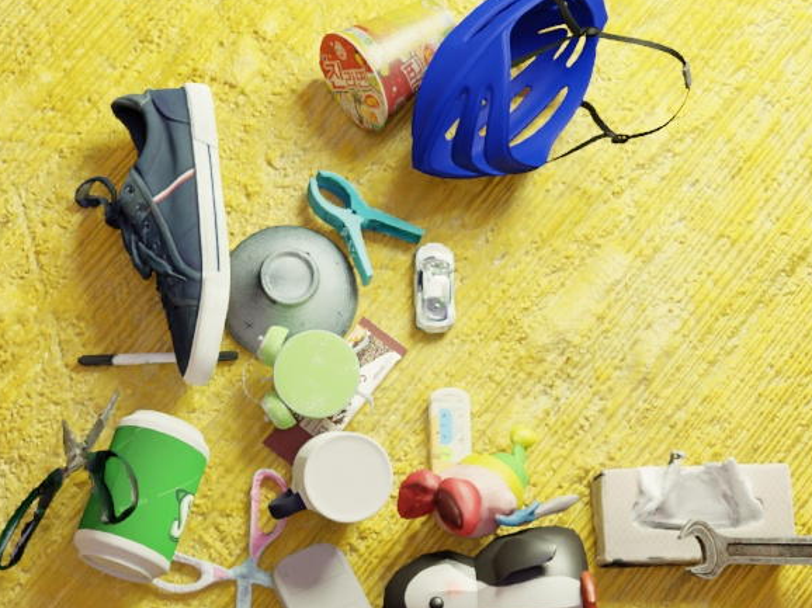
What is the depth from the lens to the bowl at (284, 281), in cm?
121.1
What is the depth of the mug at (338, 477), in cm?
115.7
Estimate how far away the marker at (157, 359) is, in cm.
121.9
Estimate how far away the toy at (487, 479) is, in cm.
115.6
